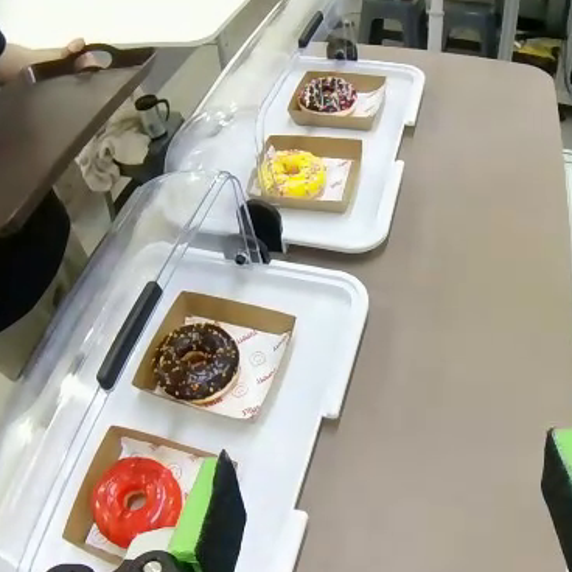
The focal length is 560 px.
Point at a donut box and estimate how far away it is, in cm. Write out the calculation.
Pixel: (260, 330)
Opposite edges: (153, 337), (279, 371)
Span in pixels = √((279 - 153)² + (371 - 337)²) = 131 px
Real span ≈ 14.4 cm
Depth = focal length · real span / span in pixels = 560 · 14.4 / 131 = 61.6 cm
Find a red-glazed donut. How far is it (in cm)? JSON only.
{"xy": [136, 477], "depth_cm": 49.0}
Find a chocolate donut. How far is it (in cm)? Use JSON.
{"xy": [195, 364], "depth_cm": 57.2}
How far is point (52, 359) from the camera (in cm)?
42.5
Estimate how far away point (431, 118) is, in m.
0.878
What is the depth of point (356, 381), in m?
0.590
